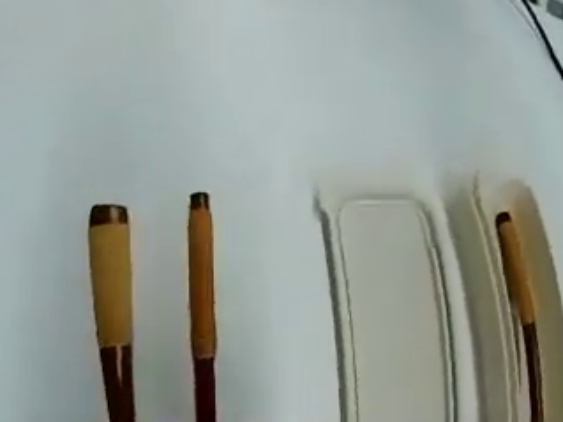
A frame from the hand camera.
Query: Which is the closer of the two, the spot at pixel (x=219, y=283) or the spot at pixel (x=445, y=106)?
Result: the spot at pixel (x=219, y=283)
Query: Would you say the spot at pixel (x=22, y=103) or the spot at pixel (x=304, y=18) is farther from the camera?
Result: the spot at pixel (x=304, y=18)
Query: Say the depth of the spot at pixel (x=226, y=113). Give it in inches.
Result: 6.7 inches
Query: Can you measure the spot at pixel (x=219, y=283) to the spot at pixel (x=480, y=156), in inches?
Result: 6.9 inches
Query: How far into the scene is the spot at pixel (x=480, y=156), counting from the camera, in inches?
Result: 8.1 inches
